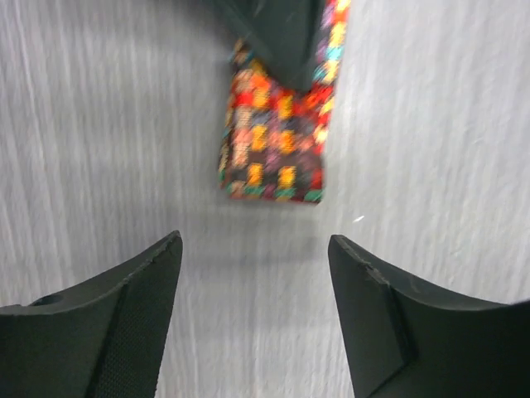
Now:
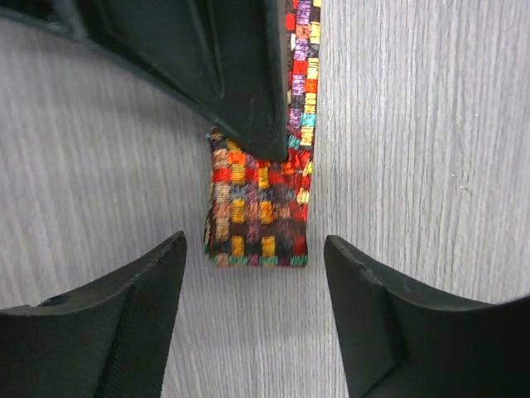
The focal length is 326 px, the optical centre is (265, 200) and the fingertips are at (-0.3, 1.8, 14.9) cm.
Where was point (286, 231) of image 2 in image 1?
[304, 164]
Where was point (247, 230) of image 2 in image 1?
[266, 158]
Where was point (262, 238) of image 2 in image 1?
[280, 169]
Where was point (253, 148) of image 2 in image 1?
[281, 71]
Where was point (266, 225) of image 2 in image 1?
[285, 155]
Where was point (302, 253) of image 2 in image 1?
[318, 187]
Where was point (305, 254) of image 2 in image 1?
[321, 189]
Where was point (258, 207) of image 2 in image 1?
[279, 136]
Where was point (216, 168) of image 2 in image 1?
[238, 92]
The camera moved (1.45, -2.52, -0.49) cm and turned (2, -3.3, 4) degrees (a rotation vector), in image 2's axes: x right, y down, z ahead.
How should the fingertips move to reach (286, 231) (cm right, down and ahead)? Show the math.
In image 1: (304, 164)
Lens distortion: small
Corrected for the turn = (304, 164) rotated by (-2, 3.3, -4) degrees = (321, 172)
Shift in y = 172 - 231 = -59 px
Pixels from centre = 172 - 200 = -28 px
Depth = (focal length * move down - pixels from centre * move ahead) / shift = (326 * (-2.52) - (-28) * (-0.49)) / (-59) = (-821.52 - 13.72) / (-59) = -835.24 / (-59) = 14.2 cm
Right of the camera = (x - centre x) * depth / focal length = (286 - 265) * 14.2 / 326 = 0.9 cm
Down from the camera = (y - centre y) * depth / focal length = (231 - 200) * 14.2 / 326 = 1.4 cm
Offset = (right, down, depth) - fingertips = (0.9, 1.4, 14.2) - (-0.3, 1.8, 14.9) = (1.2, -0.4, -0.7) cm
Between the fingers? yes
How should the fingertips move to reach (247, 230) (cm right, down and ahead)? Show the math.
In image 1: (266, 158)
Lens distortion: small
Corrected for the turn = (266, 158) rotated by (-2, 3.3, -4) degrees = (282, 169)
Shift in y = 169 - 230 = -61 px
Pixels from centre = 169 - 200 = -31 px
Depth = (focal length * move down - pixels from centre * move ahead) / shift = (326 * (-2.52) - (-31) * (-0.49)) / (-61) = (-821.52 - 15.19) / (-61) = -836.71 / (-61) = 13.7 cm
Right of the camera = (x - centre x) * depth / focal length = (247 - 265) * 13.7 / 326 = -0.8 cm
Down from the camera = (y - centre y) * depth / focal length = (230 - 200) * 13.7 / 326 = 1.3 cm
Offset = (right, down, depth) - fingertips = (-0.8, 1.3, 13.7) - (-0.3, 1.8, 14.9) = (-0.5, -0.5, -1.2) cm
Between the fingers? maybe
